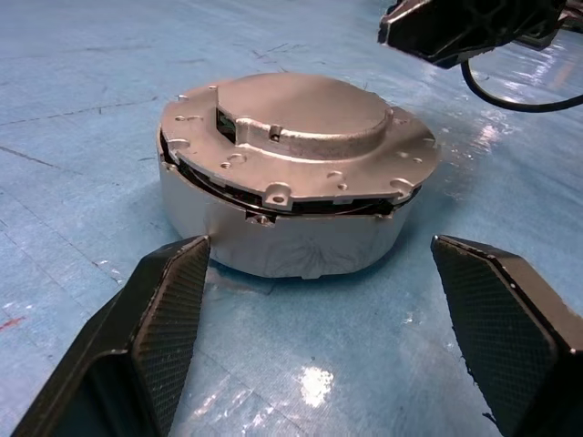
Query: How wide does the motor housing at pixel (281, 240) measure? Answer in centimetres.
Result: About 7.9 cm.
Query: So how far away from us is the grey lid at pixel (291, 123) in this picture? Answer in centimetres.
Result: About 10.4 cm.
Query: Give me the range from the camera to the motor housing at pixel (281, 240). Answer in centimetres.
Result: About 10.0 cm.
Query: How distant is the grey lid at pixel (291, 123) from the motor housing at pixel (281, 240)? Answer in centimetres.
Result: About 3.4 cm.
